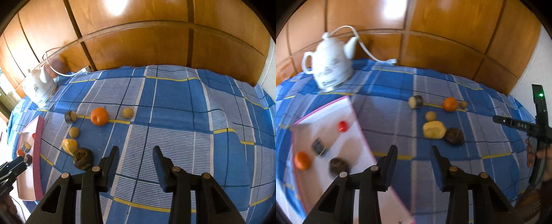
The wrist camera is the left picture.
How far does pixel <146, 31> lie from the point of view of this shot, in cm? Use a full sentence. The depth of pixel <146, 31> is 24.5 centimeters.
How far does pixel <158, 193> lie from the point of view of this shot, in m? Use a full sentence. The distance between the lens and pixel <158, 193> is 0.143 meters.
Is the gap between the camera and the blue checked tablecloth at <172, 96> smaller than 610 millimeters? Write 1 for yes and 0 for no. 1
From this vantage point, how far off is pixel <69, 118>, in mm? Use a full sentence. From the lens, pixel <69, 118> is about 237 millimeters away.
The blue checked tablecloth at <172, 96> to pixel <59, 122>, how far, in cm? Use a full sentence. A straight line from the blue checked tablecloth at <172, 96> to pixel <59, 122> would be 33.5 centimeters long.
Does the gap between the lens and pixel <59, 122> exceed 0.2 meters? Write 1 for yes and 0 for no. 1
